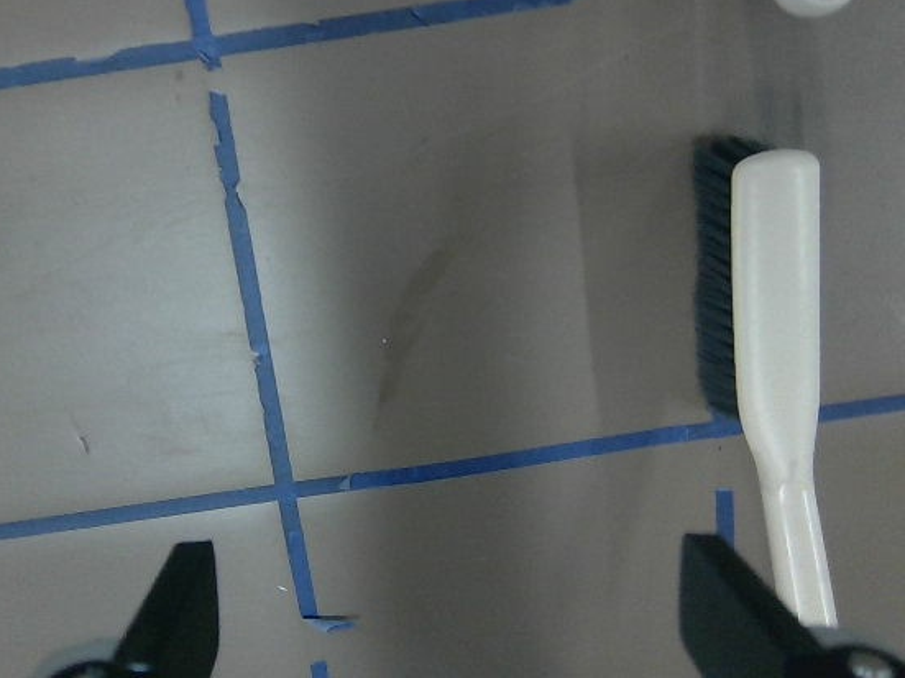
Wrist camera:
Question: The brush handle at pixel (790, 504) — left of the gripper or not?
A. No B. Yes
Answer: A

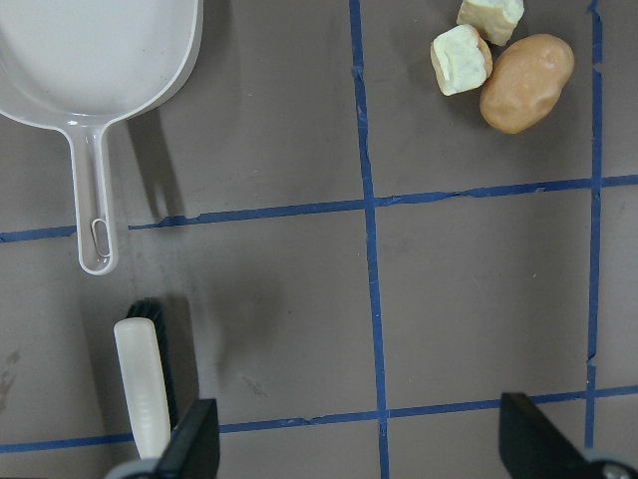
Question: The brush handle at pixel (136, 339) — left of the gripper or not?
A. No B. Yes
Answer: B

